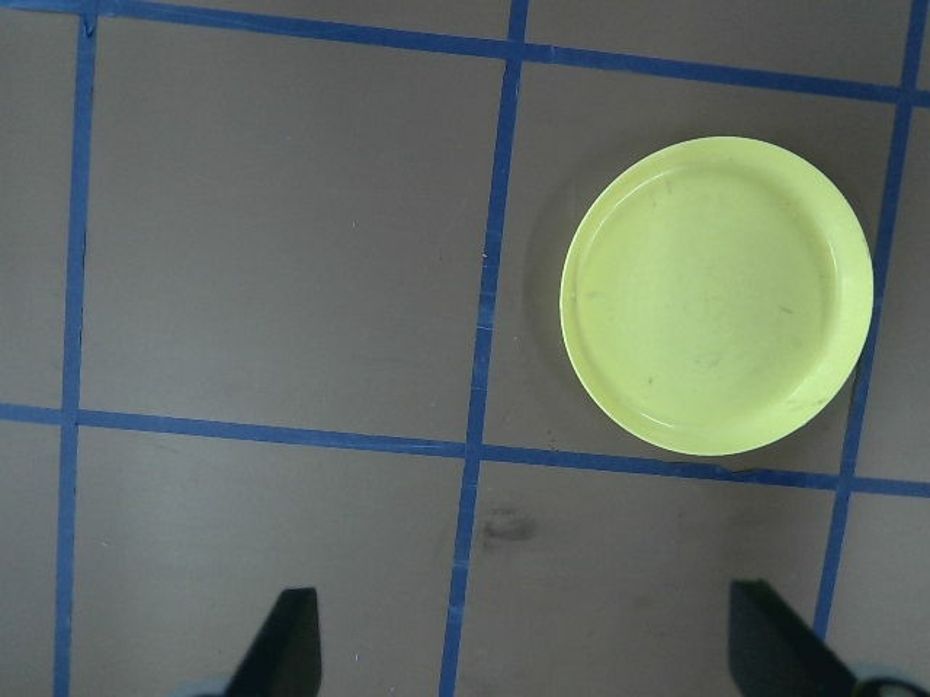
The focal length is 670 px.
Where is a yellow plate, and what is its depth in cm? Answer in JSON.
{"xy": [715, 301], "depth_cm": 40.2}
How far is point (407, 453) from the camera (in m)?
0.41
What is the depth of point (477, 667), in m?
0.43
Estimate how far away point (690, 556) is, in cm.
42.5
